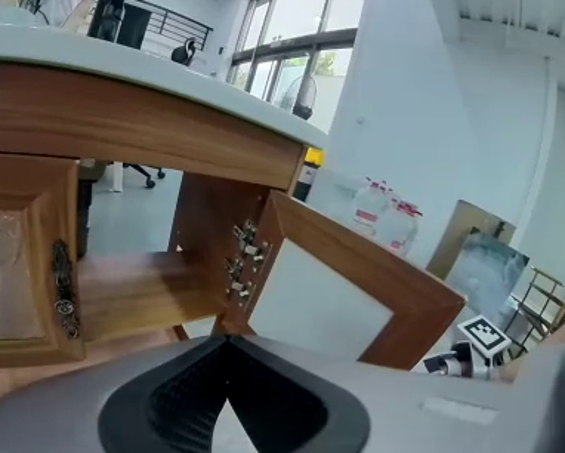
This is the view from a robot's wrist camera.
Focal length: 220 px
Query: Which is at less depth: the spot at pixel x=176, y=213 or the cabinet at x=42, y=117?
Result: cabinet at x=42, y=117
Query: Distance, the cabinet at x=42, y=117 to the spot at pixel x=300, y=240, in centimeters? No need to be exact.
Result: 30
Query: How far does the camera sit from the spot at pixel x=369, y=316, in centimeters? No need to be exact.
Result: 24
Query: Which is the more faraway one, the spot at pixel x=318, y=341 or the spot at pixel x=39, y=170?
Result: spot at pixel x=318, y=341
Query: Which is closer: the spot at pixel x=369, y=253, the spot at pixel x=300, y=240?
Result: spot at pixel x=369, y=253
Query: So how far away from us is the spot at pixel x=102, y=243 in this picture, in centimeters? No need to be exact.
Result: 62
